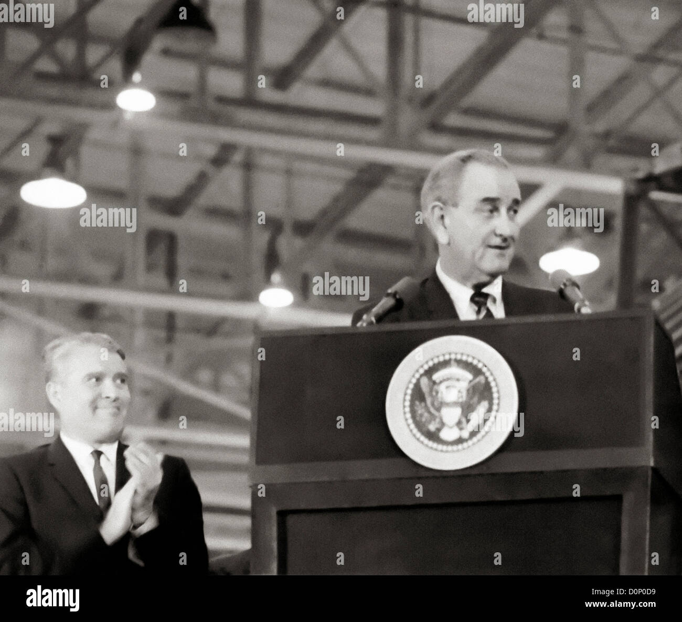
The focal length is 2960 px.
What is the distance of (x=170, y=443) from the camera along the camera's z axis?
894 inches

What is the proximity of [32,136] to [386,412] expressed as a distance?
461 inches

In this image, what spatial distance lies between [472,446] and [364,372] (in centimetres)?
25

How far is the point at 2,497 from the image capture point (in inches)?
206

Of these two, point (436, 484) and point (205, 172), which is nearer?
point (436, 484)

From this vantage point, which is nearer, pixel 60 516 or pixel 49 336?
pixel 60 516

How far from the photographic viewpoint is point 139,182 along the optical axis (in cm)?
1537

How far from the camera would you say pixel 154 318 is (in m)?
20.3

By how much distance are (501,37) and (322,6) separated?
85 centimetres

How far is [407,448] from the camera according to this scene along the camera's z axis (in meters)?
4.67

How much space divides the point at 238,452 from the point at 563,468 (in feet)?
55.4

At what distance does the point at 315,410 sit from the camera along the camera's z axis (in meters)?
4.81

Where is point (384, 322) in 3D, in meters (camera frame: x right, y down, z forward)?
(0.08, 0.02, 5.11)

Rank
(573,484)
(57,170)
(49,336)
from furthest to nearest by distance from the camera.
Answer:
1. (49,336)
2. (57,170)
3. (573,484)

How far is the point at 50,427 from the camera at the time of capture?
253 inches

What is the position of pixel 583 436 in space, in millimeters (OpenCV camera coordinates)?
(374, 194, 4560)

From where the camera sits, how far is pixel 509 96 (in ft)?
52.4

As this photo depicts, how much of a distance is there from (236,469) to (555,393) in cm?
1745

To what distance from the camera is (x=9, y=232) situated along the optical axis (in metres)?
16.9

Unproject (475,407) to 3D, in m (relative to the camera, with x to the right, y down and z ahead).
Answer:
(0.21, 0.15, 4.67)

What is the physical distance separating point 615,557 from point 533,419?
253 mm

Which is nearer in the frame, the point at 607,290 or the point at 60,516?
the point at 60,516

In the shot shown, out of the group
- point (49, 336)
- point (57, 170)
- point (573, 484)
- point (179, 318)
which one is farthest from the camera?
point (179, 318)
